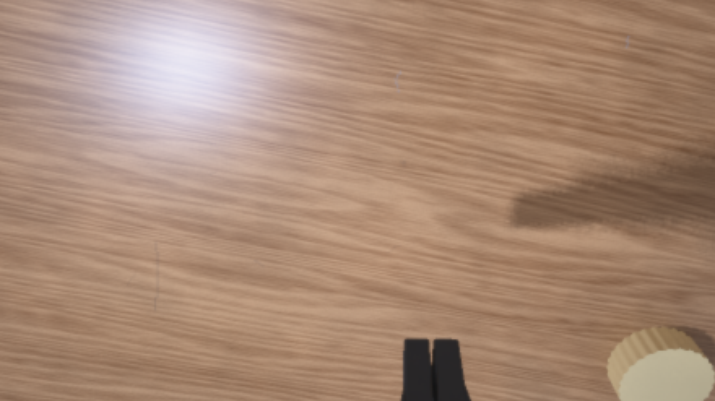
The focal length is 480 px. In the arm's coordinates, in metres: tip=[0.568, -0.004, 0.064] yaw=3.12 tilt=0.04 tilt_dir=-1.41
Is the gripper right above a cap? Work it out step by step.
Cap: pixel (660, 374)
Spot straight below the gripper: (421, 227)
Error right in the picture ≈ 0.105 m
Error up in the picture ≈ -0.061 m
Picture right, in the arm's axes = (cos(yaw), sin(yaw)) = (cos(3.12), sin(3.12)) = (-1.000, 0.022)
Picture up, in the arm's axes = (-sin(yaw), cos(yaw)) = (-0.022, -1.000)
Move = error right × picture right + error up × picture up = 0.105 × (-1.000, 0.022) + (-0.061) × (-0.022, -1.000) = (-0.104, 0.063) m
Goal = tip + move = (0.568, -0.004) + (-0.104, 0.063) = (0.464, 0.059) m
Distance to move = √((-0.104)² + 0.063²) = 0.122 m
Lined up (within 0.02 m)? 0.122 ≥ 0.02, so no
